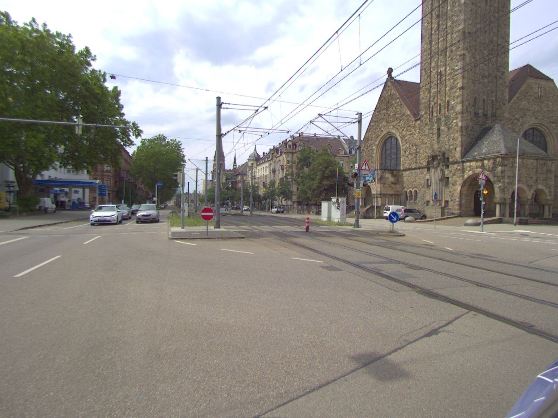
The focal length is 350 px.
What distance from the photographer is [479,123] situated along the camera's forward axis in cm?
4056

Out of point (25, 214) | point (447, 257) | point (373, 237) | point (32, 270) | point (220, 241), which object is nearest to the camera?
point (32, 270)

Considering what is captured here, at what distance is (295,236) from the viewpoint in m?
16.0

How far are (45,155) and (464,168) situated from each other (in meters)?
43.8

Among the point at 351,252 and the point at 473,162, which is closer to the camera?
the point at 351,252

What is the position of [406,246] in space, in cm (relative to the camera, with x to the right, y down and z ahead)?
(459, 131, 1260)

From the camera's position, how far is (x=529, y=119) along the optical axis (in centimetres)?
4516

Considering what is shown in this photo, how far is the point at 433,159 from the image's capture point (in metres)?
43.9

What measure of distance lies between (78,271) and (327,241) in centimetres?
905

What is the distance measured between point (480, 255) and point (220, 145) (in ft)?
47.0

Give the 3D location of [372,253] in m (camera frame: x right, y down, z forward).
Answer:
(2.84, 1.31, 10.59)

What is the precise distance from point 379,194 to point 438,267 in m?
42.2

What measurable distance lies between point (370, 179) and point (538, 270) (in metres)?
44.0

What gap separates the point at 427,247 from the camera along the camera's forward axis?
40.6 feet

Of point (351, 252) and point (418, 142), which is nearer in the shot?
point (351, 252)

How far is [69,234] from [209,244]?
8.68m

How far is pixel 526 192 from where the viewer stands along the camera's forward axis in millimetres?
36194

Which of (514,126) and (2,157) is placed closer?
(2,157)

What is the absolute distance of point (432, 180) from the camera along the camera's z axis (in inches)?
1719

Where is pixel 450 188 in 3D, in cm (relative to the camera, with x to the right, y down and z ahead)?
(2040, -231, 4173)

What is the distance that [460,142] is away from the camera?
40237 mm

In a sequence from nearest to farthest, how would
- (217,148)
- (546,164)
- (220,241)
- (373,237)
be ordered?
(220,241) < (373,237) < (217,148) < (546,164)

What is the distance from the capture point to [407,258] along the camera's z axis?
9650mm
